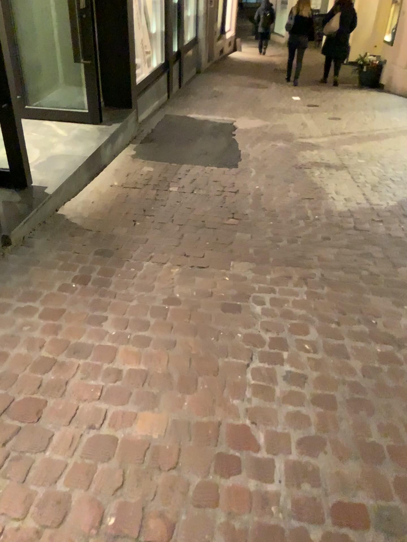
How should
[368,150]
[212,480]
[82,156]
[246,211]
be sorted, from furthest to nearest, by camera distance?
[368,150]
[82,156]
[246,211]
[212,480]

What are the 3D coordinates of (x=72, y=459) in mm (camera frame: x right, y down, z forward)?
(-394, 587, 1347)

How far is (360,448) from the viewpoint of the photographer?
1460mm

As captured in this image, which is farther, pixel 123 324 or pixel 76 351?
pixel 123 324

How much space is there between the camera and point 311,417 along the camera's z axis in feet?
5.12

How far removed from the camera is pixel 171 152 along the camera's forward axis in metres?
4.23

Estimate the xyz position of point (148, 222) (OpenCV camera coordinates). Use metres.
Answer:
(-0.35, -0.28, 2.88)

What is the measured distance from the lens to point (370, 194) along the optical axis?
3.61 metres

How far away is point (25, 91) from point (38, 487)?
4.03 metres

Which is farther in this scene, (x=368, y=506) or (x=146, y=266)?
(x=146, y=266)

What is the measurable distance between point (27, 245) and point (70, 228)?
31cm

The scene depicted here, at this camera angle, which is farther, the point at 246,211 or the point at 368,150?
the point at 368,150

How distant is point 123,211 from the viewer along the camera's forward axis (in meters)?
3.01

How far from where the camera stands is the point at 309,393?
65.3 inches

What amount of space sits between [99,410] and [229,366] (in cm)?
52

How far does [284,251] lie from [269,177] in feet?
4.32

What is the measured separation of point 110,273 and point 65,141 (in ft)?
6.49

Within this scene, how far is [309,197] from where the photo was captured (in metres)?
3.48

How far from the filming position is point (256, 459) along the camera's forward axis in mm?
1396

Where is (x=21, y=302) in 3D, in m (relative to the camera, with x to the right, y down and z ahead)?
(-0.82, 0.17, 2.01)

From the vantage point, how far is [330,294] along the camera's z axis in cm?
228

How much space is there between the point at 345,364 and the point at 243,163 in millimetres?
2645

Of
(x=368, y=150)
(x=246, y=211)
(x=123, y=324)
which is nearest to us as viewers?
(x=123, y=324)
